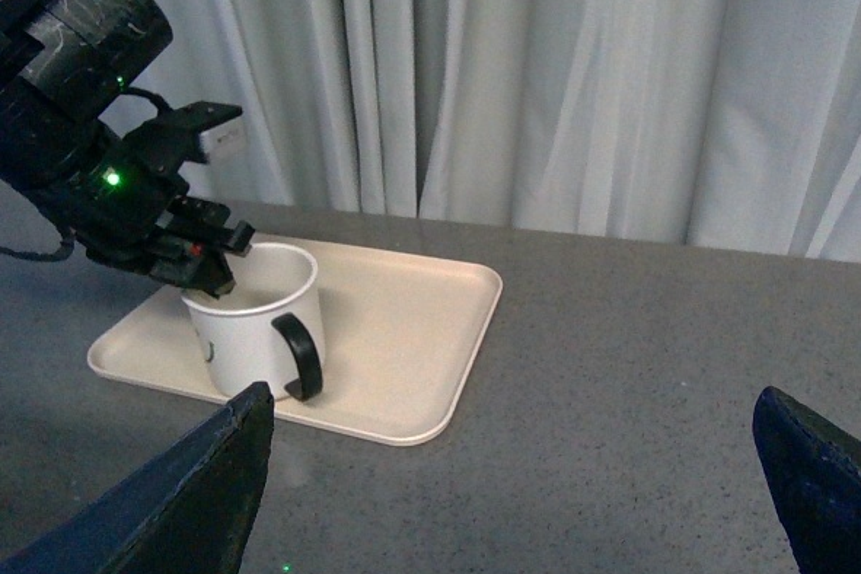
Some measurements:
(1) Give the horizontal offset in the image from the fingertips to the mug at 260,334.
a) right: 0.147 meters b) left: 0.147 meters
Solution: b
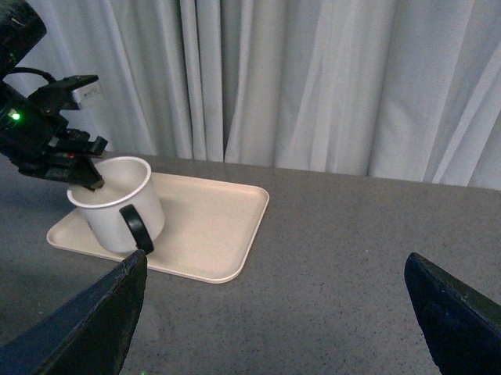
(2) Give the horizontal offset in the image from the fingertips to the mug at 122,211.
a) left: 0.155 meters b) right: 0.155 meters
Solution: a
